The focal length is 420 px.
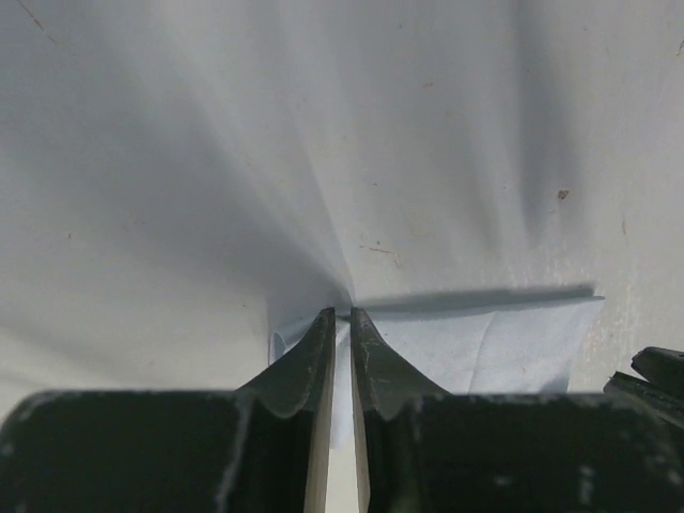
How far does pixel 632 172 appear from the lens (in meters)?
0.15

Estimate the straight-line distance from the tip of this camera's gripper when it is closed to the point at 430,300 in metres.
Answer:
0.04

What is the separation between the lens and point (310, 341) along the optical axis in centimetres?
11.0

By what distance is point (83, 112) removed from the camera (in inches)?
4.10

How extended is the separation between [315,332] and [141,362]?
68 mm

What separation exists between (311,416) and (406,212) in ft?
0.29

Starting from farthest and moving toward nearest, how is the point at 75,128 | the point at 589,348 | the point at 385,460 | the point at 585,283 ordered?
the point at 589,348 → the point at 585,283 → the point at 75,128 → the point at 385,460

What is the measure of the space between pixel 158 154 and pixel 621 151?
0.500ft

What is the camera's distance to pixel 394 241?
0.466 ft

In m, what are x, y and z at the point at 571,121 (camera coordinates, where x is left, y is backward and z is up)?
(-0.074, -0.136, 0.046)

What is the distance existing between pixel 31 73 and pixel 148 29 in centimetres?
2.9

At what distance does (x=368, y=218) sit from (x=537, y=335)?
0.10 metres

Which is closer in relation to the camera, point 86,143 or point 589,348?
point 86,143

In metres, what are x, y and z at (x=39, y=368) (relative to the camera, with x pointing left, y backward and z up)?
(0.099, -0.134, -0.035)

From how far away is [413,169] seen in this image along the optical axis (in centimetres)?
13.2

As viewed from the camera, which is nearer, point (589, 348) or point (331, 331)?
point (331, 331)

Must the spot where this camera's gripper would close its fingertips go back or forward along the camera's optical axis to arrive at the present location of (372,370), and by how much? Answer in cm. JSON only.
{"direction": "back", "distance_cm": 6.0}

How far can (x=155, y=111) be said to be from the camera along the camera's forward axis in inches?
4.24

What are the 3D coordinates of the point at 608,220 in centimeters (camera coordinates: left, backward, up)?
(-10.2, -16.0, 1.5)

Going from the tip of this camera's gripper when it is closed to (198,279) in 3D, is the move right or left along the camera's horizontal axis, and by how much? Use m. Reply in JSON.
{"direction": "left", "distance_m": 0.045}

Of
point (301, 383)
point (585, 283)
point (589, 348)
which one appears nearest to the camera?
point (301, 383)

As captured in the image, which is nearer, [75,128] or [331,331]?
[75,128]

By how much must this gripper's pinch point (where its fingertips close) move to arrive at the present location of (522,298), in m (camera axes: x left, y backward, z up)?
(-0.073, -0.019, 0.002)

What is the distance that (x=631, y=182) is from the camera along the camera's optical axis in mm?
154

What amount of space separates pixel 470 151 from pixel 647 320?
134mm

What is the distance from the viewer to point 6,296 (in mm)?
121

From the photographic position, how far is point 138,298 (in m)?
0.13
